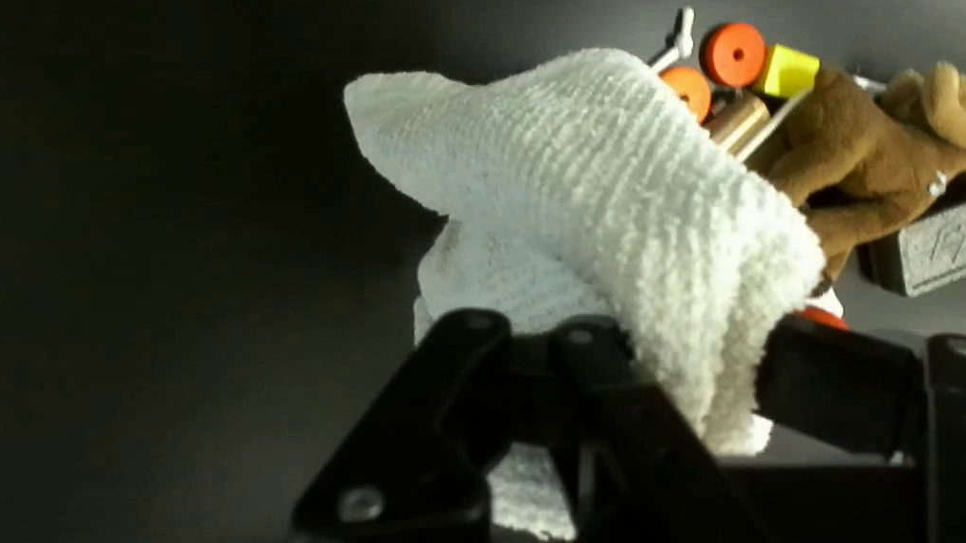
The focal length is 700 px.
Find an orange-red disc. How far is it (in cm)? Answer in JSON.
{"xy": [735, 52], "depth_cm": 42.6}
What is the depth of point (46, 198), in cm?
33.7
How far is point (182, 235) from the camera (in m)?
0.357
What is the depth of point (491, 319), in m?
0.125
